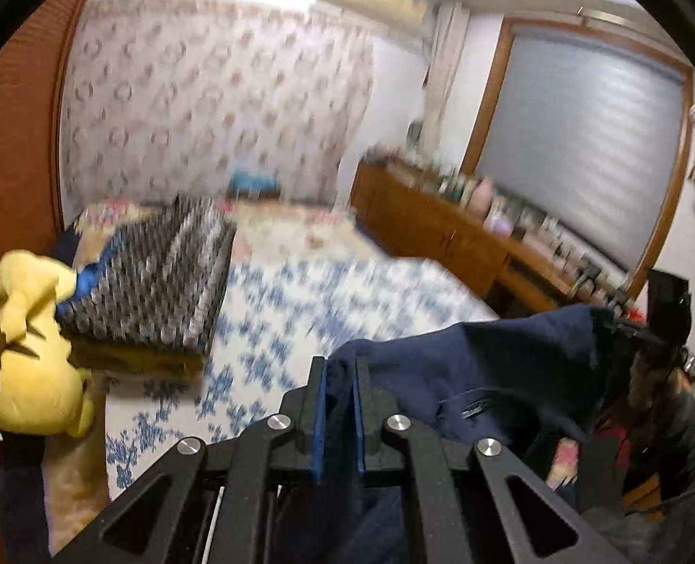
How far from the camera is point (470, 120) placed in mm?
1796

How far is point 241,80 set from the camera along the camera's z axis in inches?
60.13

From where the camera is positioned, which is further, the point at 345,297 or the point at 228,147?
the point at 228,147

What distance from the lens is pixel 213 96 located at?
1.50 metres

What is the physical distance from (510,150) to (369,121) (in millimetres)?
1121

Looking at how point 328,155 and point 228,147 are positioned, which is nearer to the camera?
point 228,147

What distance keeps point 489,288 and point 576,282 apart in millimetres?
491

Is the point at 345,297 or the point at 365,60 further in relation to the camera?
the point at 365,60

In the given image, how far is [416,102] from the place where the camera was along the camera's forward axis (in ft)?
7.06

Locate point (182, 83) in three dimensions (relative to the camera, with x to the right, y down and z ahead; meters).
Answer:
(-1.044, -1.294, 1.342)

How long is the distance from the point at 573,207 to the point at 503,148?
2.119ft

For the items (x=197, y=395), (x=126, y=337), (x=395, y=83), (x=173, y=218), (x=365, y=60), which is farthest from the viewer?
(x=395, y=83)

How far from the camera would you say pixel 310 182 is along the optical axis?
2.20m

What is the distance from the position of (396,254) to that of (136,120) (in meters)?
2.02

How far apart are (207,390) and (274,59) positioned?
6.843 feet

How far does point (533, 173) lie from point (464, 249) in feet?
2.51

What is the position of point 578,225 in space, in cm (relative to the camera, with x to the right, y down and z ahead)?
(136.0, -35.1, 131.6)

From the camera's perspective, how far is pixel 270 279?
0.49 m

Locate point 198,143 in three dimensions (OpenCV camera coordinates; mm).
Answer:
(-997, -947, 1646)

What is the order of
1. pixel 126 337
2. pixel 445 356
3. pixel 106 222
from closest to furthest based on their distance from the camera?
pixel 445 356 → pixel 126 337 → pixel 106 222

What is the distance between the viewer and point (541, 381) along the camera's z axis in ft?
0.54

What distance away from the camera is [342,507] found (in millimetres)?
110

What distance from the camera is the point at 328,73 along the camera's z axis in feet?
5.71
